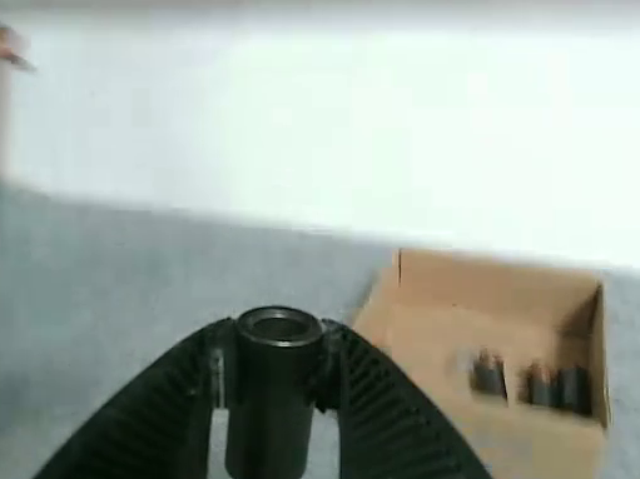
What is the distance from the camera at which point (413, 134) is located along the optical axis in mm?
511

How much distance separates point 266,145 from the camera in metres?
0.578

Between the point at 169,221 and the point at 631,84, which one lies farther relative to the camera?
the point at 169,221

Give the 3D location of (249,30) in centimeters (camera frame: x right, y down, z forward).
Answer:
(-6.5, -19.5, 52.3)

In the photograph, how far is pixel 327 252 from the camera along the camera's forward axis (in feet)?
1.823

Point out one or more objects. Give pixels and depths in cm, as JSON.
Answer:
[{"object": "sleeve", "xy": [273, 410], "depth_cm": 11.7}]

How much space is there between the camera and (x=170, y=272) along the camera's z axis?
0.540 m

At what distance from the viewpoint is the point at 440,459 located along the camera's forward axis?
0.086 metres

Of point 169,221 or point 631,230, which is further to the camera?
point 169,221

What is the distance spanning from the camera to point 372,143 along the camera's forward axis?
0.531 meters

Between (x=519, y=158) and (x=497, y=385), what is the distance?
205 millimetres

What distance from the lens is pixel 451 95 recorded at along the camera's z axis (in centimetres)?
48.2

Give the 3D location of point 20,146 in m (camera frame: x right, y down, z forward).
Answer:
(-0.390, -0.121, 0.727)

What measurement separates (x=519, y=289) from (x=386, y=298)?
10.3 centimetres

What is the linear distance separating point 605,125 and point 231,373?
43.0 centimetres

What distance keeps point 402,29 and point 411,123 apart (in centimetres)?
8.1

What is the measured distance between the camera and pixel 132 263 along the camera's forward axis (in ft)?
1.834

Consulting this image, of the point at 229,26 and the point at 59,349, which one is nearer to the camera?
the point at 59,349
